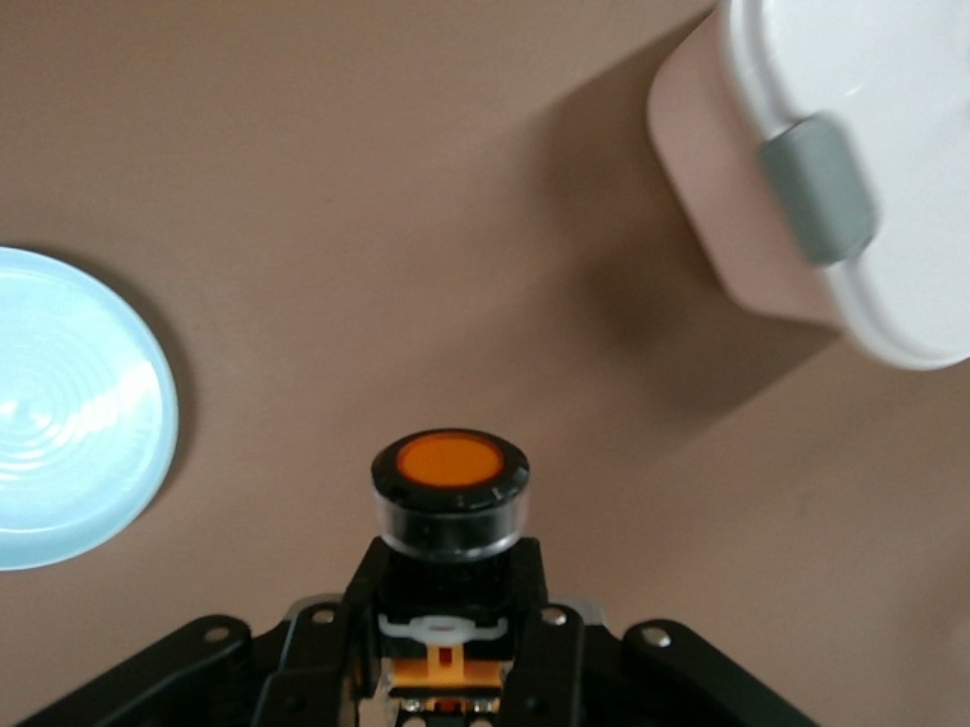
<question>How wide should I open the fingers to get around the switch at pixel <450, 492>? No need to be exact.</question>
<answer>3 cm</answer>
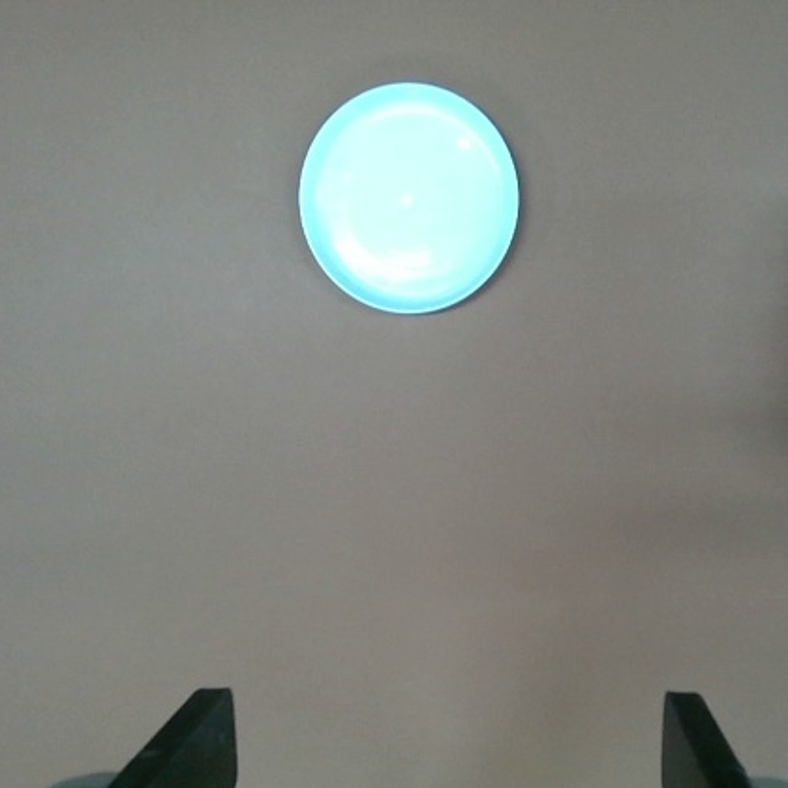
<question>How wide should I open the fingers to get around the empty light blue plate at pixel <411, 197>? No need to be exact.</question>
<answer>19 cm</answer>
